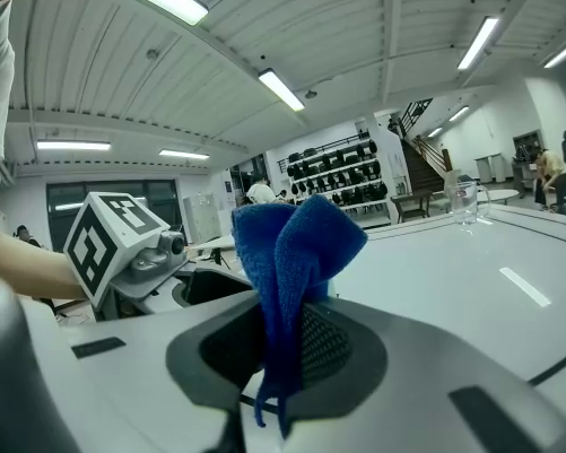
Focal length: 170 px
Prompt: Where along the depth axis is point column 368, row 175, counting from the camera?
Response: 300.4 cm

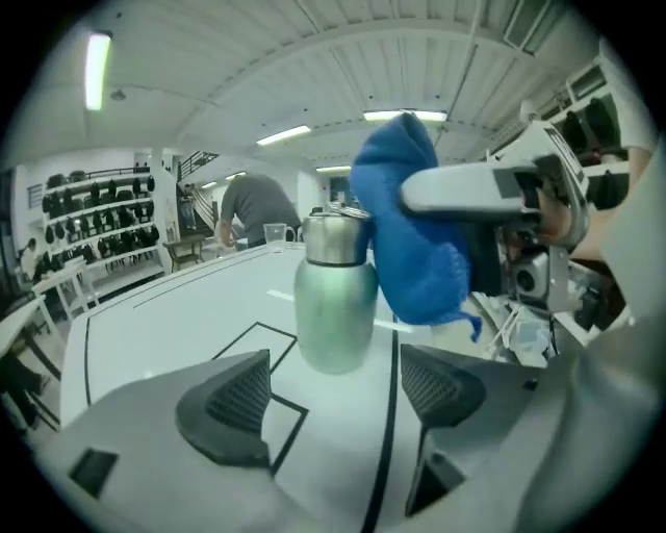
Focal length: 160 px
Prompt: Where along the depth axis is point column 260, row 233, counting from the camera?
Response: 113.4 cm

